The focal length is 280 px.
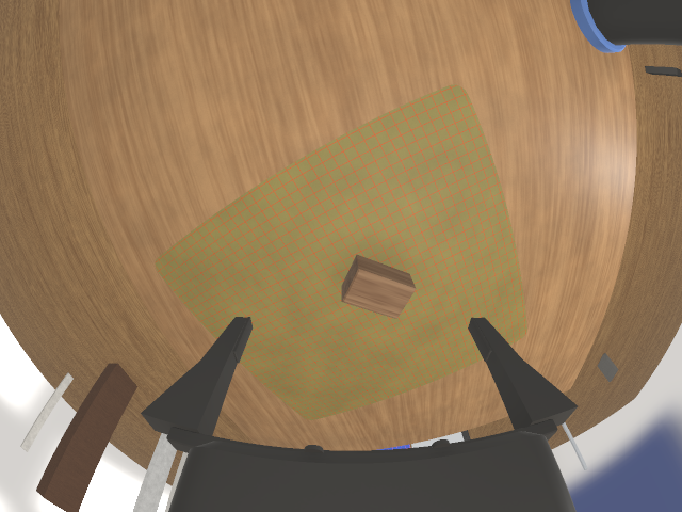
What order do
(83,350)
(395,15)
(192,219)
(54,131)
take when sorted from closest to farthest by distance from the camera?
(395,15) < (192,219) < (54,131) < (83,350)

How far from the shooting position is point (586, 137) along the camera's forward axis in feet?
0.665

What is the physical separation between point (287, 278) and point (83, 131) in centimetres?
29.4

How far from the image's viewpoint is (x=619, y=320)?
1494mm

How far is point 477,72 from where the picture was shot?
18.6 centimetres

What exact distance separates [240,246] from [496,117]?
271mm

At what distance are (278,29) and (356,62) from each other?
0.072 meters

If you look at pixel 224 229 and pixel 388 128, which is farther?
pixel 224 229

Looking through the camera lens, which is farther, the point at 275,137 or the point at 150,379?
the point at 150,379

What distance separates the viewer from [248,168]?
8.92 inches

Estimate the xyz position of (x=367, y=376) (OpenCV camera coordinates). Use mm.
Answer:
(35, 159, 346)

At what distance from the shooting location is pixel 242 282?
0.913 feet

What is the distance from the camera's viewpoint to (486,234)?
0.840 ft

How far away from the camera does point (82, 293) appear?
130.5 cm

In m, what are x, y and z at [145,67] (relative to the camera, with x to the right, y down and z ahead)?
(-0.184, -0.177, 0.175)

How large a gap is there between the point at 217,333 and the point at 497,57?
0.420 metres

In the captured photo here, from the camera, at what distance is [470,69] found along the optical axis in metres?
0.186

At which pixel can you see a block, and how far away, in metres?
(377, 287), 0.247 metres
